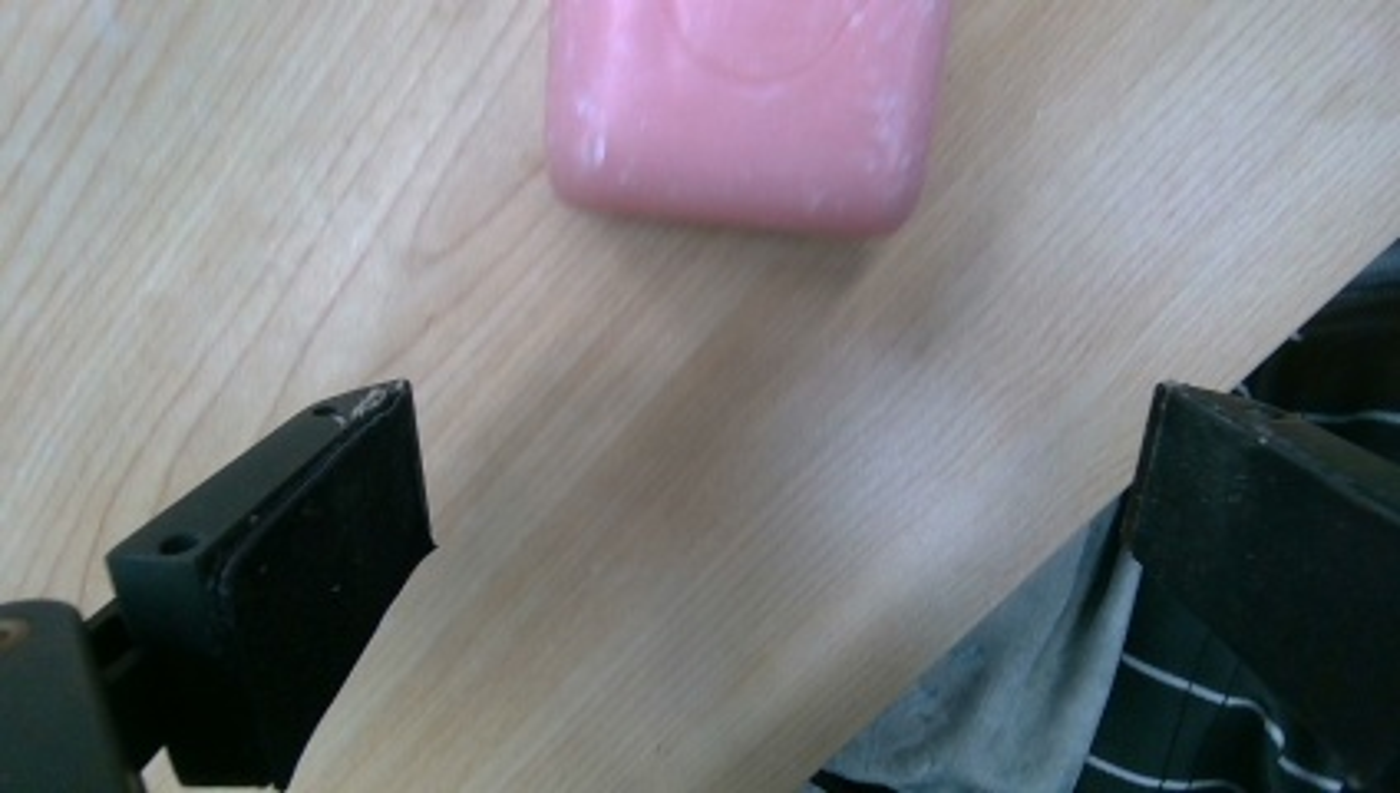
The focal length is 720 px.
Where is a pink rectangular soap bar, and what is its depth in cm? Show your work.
Location: (741, 107)
Edges: (549, 117), (932, 117)
Size in pixels = 932 - 549 = 383 px
Actual size ≈ 4.9 cm
Depth = focal length · actual size / size in pixels = 720 · 4.9 / 383 = 9.2 cm
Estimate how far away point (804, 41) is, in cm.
8.8
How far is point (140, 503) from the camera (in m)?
0.136
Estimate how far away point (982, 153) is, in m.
0.121
